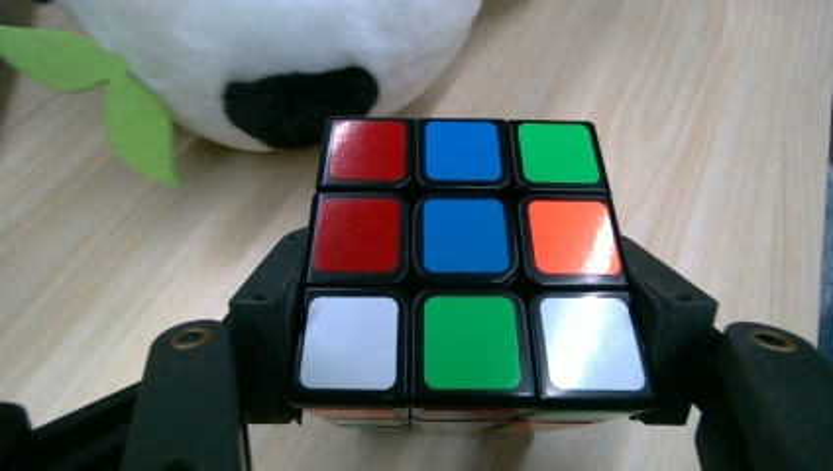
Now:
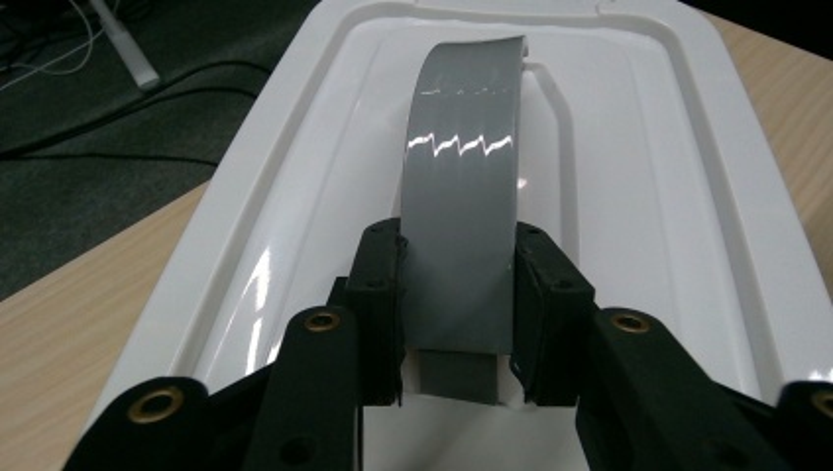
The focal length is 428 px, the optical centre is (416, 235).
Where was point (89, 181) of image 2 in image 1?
out of view
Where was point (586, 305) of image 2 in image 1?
on the gripper
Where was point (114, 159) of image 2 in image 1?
out of view
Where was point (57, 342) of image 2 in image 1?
out of view
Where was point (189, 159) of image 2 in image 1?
out of view
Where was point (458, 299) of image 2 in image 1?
out of view
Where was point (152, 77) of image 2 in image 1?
out of view
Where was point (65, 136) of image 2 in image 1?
out of view
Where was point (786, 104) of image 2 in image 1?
out of view
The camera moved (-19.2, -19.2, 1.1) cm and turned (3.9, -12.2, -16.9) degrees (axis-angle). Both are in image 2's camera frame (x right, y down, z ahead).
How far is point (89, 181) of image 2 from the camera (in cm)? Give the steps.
In image 1: out of view, so can't triangulate
Estimated depth ≈ 117.2 cm
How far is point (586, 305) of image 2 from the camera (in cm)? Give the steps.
In image 1: it moves with the camera, so can't triangulate
Estimated depth ≈ 7.7 cm
